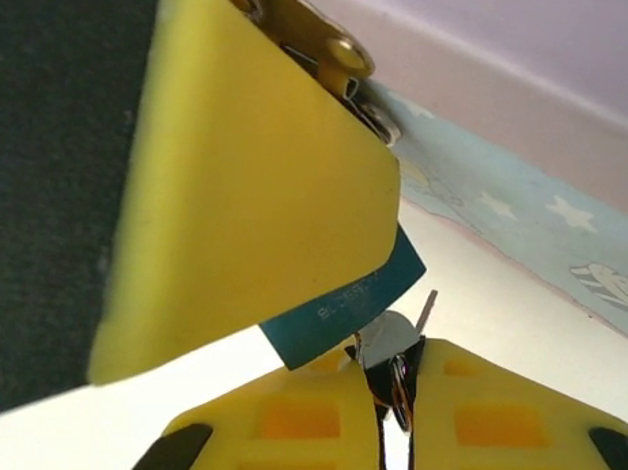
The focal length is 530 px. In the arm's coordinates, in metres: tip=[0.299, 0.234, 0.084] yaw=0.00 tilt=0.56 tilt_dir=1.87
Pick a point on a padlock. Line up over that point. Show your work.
Padlock: pixel (347, 302)
Where the gripper would land: (438, 303)
Error right in the picture: about -0.003 m
Error up in the picture: about 0.015 m
Picture right, in the arm's axes = (cos(yaw), sin(yaw)) = (cos(0.00), sin(0.00)) = (1.000, 0.000)
Picture up, in the arm's axes = (-sin(yaw), cos(yaw)) = (0.000, 1.000)
Move = error right * picture right + error up * picture up = -0.003 * (1.000, 0.000) + 0.015 * (0.000, 1.000) = (-0.003, 0.015) m
Target = tip + move = (0.299, 0.234) + (-0.003, 0.015) = (0.296, 0.249) m
Distance to move = sqrt((-0.003)^2 + 0.015^2) = 0.015 m
Already lined up (within 0.02 m)? 0.015 < 0.02, so yes
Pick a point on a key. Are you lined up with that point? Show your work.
Key: pixel (389, 340)
Where the gripper would land: (438, 303)
Error right in the picture: about 0.000 m
Error up in the picture: about 0.008 m, after correcting for the viewing angle (in raw pixels, the point is below the landing spot)
Picture right, in the arm's axes = (cos(yaw), sin(yaw)) = (cos(0.00), sin(0.00)) = (1.000, 0.000)
Picture up, in the arm's axes = (-sin(yaw), cos(yaw)) = (0.000, 1.000)
Move = error right * picture right + error up * picture up = 0.000 * (1.000, 0.000) + 0.008 * (0.000, 1.000) = (0.000, 0.008) m
Target = tip + move = (0.299, 0.234) + (0.000, 0.008) = (0.299, 0.242) m
Distance to move = sqrt(0.000^2 + 0.008^2) = 0.008 m
Lined up (within 0.02 m)? 0.008 < 0.02, so yes
